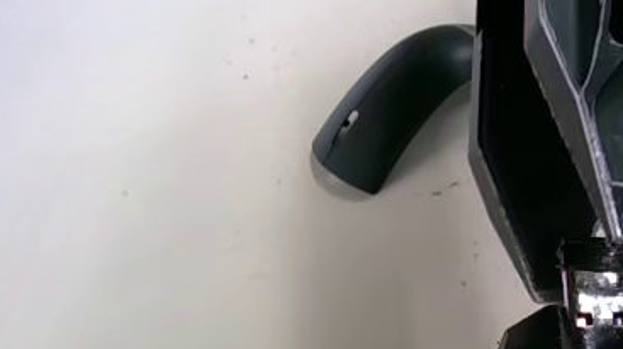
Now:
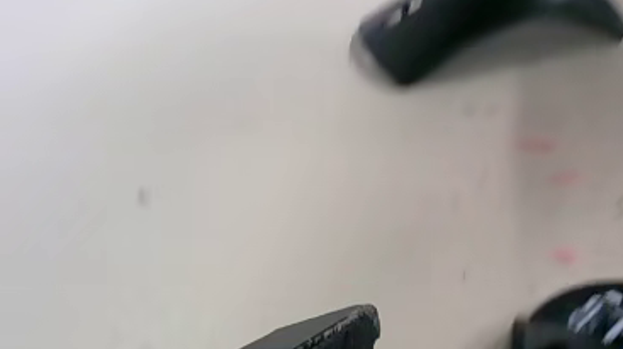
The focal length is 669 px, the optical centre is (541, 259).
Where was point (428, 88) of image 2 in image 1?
[393, 185]
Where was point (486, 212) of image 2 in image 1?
[488, 280]
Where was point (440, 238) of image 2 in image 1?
[463, 317]
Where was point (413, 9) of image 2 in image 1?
[352, 124]
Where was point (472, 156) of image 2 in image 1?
[457, 235]
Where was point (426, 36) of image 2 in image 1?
[374, 144]
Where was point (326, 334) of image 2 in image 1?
on the gripper
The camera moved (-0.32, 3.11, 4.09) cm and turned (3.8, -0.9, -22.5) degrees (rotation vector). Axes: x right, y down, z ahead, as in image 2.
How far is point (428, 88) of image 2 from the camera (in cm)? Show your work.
Match in image 1: (393, 185)
Lens distortion: small
Without the rotation = (393, 185) rotated by (-3.8, 0.9, 22.5) degrees = (435, 180)
Shift in y = 180 - 88 = 92 px
Pixels from centre = 180 - 259 = -79 px
Depth = (focal length * move down - pixels from centre * move ahead) / shift = (669 * 3.11 - (-79) * 4.09) / 92 = (2080.59 - (-323.11)) / 92 = 2403.7 / 92 = 26.1 cm
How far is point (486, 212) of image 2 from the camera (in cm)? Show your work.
Match in image 1: (488, 280)
Lens distortion: small
Without the rotation = (488, 280) rotated by (-3.8, 0.9, 22.5) degrees = (486, 303)
Shift in y = 303 - 212 = 91 px
Pixels from centre = 303 - 259 = 44 px
Depth = (focal length * move down - pixels from centre * move ahead) / shift = (669 * 3.11 - 44 * 4.09) / 91 = (2080.59 - 179.96) / 91 = 1900.63 / 91 = 20.9 cm
